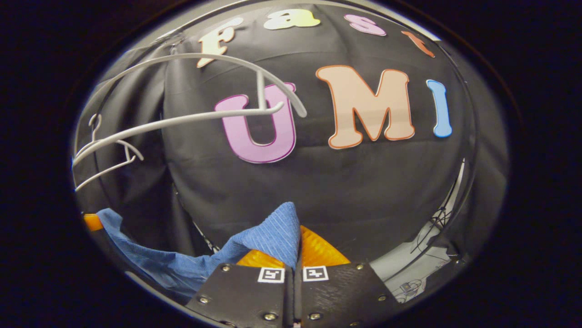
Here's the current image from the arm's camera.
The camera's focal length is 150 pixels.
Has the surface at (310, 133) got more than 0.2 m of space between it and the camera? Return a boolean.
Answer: True
